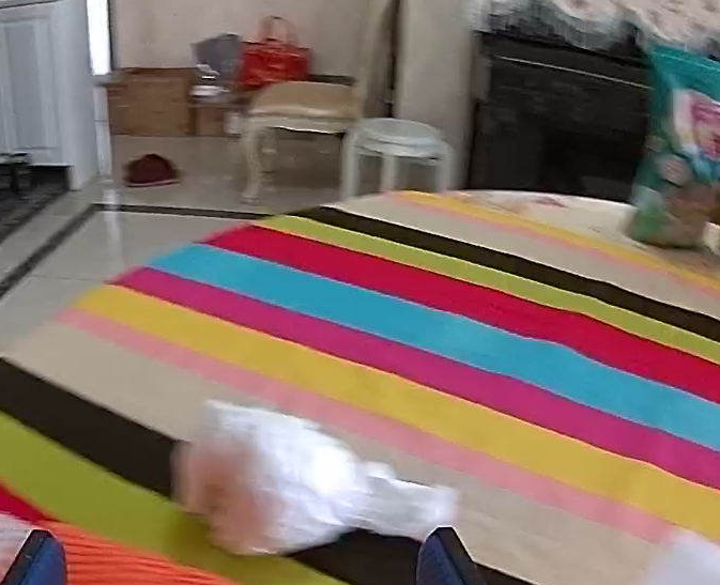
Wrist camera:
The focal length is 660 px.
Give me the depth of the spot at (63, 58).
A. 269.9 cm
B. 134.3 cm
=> A.
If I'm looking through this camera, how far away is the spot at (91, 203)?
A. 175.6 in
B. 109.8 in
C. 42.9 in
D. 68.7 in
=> B.
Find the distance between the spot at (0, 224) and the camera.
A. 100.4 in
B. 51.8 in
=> A.
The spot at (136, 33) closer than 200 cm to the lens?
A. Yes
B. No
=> B.
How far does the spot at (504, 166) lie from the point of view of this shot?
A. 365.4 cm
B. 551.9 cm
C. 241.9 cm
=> C.
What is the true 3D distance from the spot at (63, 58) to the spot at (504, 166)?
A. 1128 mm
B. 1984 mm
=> B.
